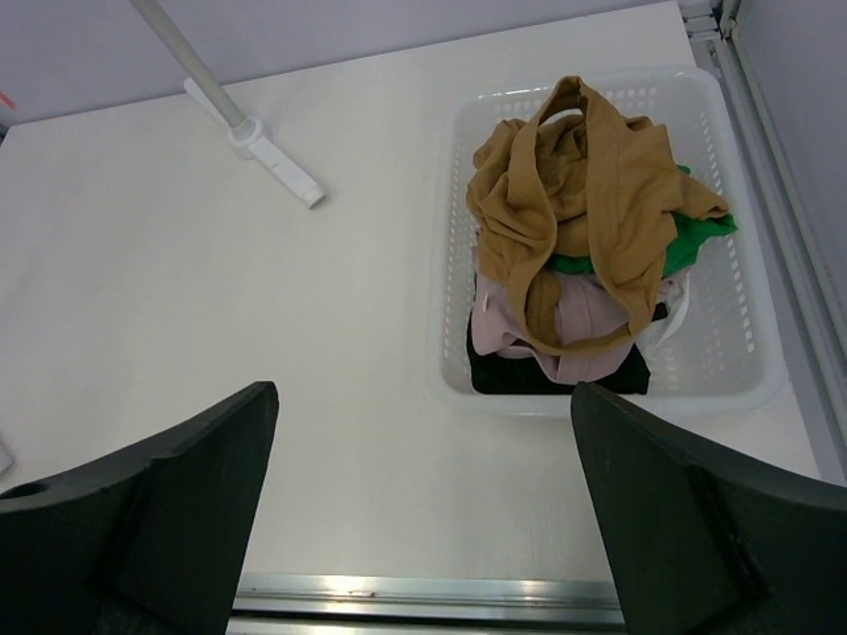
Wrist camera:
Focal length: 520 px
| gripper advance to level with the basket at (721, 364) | 16.2 centimeters |
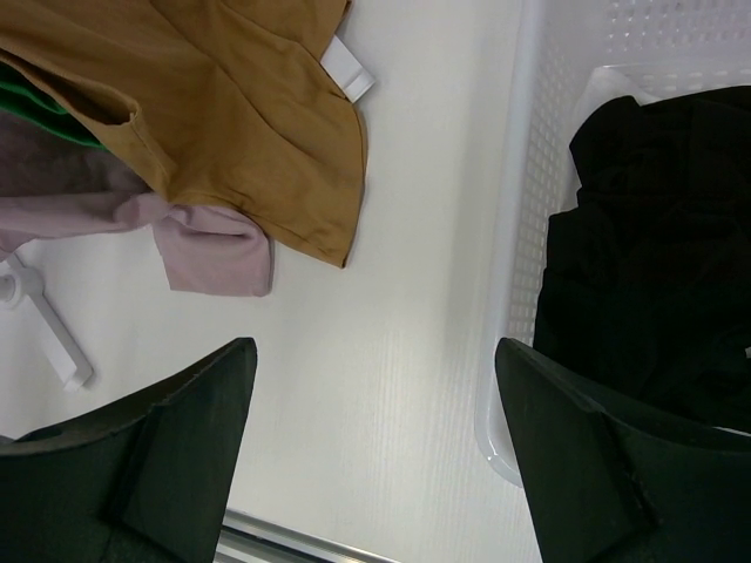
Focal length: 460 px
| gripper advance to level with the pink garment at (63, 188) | 26.0 centimeters |
